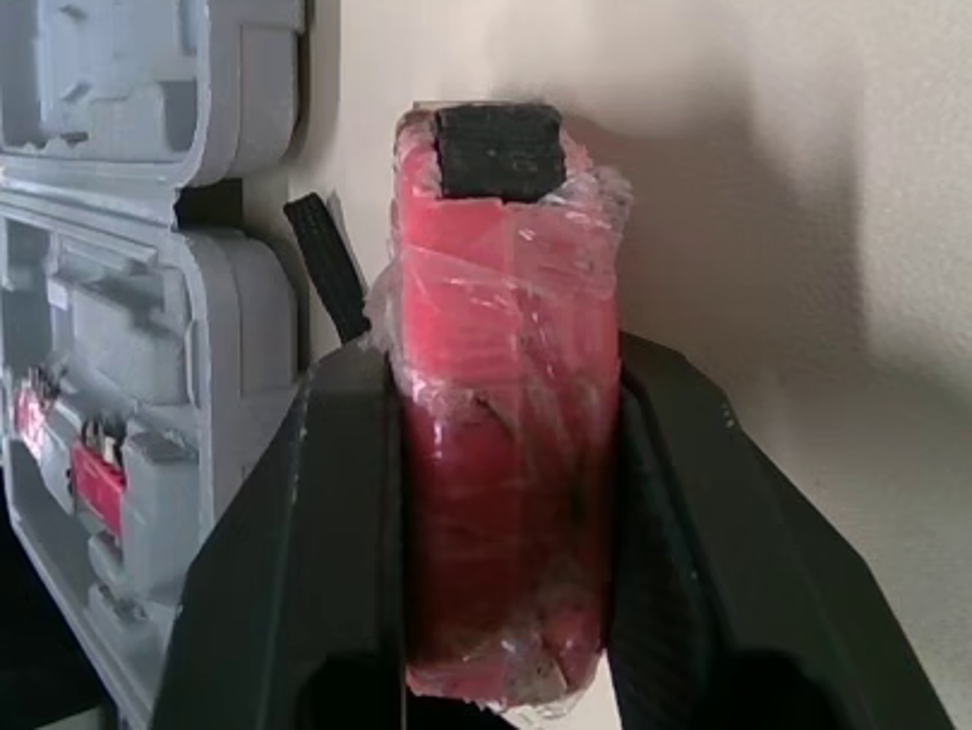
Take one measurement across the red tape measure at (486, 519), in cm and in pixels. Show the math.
Actual span ≈ 4.1 cm
Endpoints: (477, 701), (504, 200)
Apparent span = √((504 - 477)² + (701 - 200)²) = 502 px
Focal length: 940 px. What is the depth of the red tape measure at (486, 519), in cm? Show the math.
Depth = focal length · actual span / apparent span = 940 · 4.1 / 502 = 7.7 cm
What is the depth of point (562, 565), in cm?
7.5
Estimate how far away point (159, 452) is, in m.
0.21
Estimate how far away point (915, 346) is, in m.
0.08
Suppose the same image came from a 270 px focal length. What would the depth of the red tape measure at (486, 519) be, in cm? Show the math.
Depth = focal length · actual span / apparent span = 270 · 4.1 / 502 = 2.2 cm
